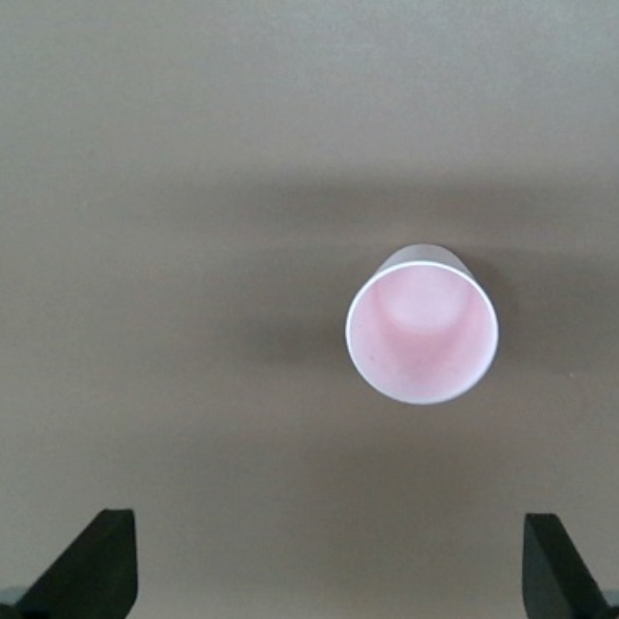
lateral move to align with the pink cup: 3.9 centimetres right.
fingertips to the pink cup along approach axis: 24.7 centimetres.
